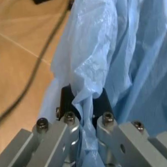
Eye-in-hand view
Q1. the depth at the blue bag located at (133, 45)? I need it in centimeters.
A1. about 15.4 centimeters

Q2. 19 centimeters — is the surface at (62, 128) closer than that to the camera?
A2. yes

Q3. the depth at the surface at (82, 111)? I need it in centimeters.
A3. about 10.6 centimeters

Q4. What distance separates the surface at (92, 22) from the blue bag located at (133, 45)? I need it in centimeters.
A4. about 6.2 centimeters

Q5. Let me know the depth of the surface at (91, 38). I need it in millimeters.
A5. about 113 millimeters

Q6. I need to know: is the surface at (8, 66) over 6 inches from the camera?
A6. yes

